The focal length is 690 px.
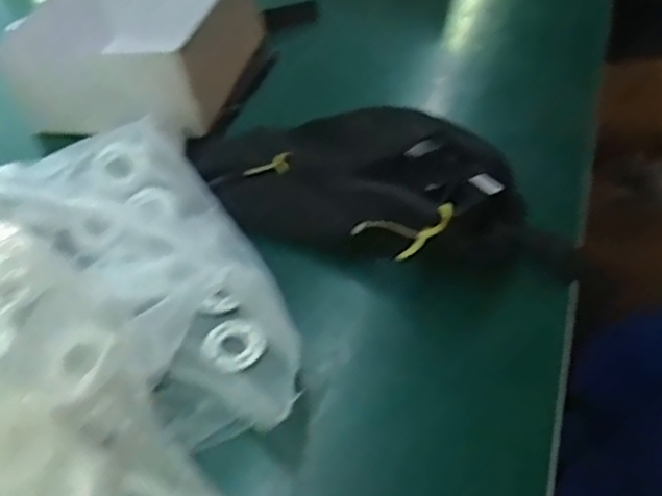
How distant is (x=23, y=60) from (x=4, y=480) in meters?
0.699

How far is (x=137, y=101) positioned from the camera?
676 mm

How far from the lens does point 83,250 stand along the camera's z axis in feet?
1.913

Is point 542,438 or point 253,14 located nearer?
point 542,438

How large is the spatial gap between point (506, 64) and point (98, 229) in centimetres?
49.5

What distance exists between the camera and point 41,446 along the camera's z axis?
1.361ft

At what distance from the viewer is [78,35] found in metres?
0.891

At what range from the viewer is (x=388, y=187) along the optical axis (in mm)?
548

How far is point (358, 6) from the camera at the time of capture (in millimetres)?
949

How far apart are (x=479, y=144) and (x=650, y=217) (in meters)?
0.883

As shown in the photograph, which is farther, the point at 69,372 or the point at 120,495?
the point at 69,372

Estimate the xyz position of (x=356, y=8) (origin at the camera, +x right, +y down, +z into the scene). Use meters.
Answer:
(0.034, -0.329, 0.950)

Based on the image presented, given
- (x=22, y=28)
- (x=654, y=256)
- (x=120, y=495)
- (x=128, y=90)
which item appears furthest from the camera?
(x=654, y=256)

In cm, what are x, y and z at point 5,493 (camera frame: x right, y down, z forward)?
(-19.4, 14.6, 41.2)

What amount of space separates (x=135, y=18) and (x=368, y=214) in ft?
1.543

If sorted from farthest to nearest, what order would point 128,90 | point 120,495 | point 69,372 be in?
point 128,90 > point 69,372 > point 120,495

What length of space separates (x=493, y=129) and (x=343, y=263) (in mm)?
403

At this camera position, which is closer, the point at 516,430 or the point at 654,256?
the point at 516,430

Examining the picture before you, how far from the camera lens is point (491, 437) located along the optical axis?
0.577 m

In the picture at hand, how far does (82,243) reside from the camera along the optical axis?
0.584 meters

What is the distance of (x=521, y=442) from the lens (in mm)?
579

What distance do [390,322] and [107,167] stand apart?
11.14 inches

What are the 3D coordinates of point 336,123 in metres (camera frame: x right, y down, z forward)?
(0.005, -0.122, 0.675)
